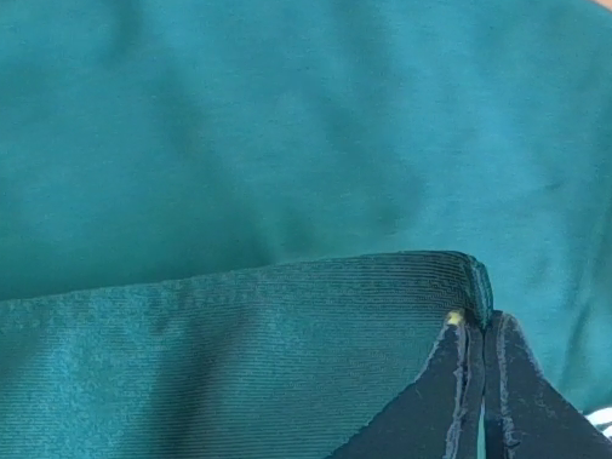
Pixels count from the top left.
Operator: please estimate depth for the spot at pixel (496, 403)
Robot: 10 cm
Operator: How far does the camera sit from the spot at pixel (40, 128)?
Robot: 25 cm
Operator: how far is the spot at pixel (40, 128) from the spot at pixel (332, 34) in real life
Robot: 10 cm
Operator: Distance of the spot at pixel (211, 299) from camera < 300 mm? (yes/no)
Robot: Yes
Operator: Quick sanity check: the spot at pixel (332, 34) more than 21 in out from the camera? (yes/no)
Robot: No
